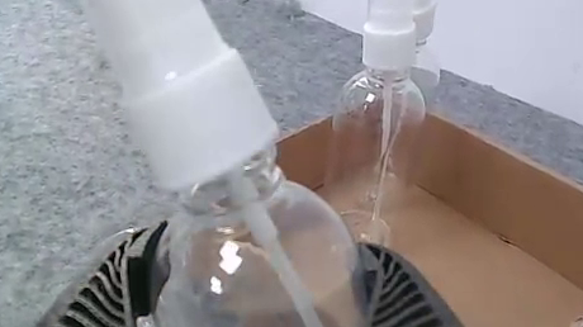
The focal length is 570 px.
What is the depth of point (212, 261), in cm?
10.1
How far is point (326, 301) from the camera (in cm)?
10.4
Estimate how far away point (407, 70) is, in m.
0.268
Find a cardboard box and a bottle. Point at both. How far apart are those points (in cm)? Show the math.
Cardboard box: pixel (522, 250), depth ≈ 31.5 cm
Bottle: pixel (379, 115), depth ≈ 27.7 cm
Difference across the image ≈ 11.2 cm
Depth difference = 31.5 − 27.7 = 3.8 cm
Straight-line distance = √(difference across the image² + depth difference²) = √(11.2² + 3.8²) = 11.8 cm
